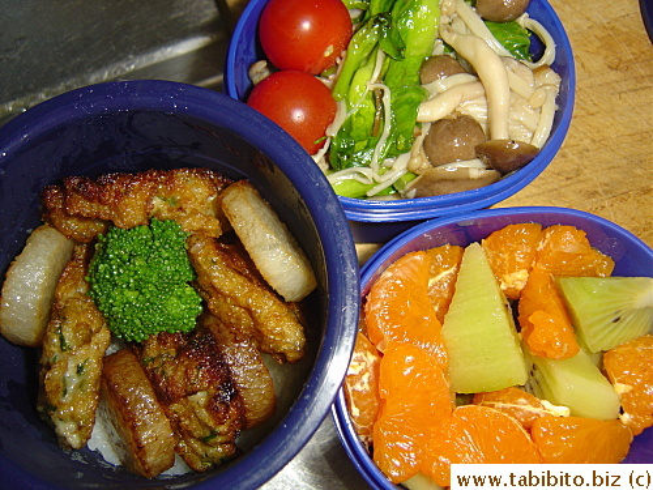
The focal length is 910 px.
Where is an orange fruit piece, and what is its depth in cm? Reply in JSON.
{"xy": [409, 409], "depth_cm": 27.5}
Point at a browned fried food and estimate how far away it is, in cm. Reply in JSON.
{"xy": [72, 357], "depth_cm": 24.7}
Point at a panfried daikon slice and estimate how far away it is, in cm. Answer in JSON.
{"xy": [268, 242], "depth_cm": 24.6}
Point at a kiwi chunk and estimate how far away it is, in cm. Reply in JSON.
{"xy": [481, 331], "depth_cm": 28.5}
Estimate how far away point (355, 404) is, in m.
0.285
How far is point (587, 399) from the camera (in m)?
0.283
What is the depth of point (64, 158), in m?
0.249
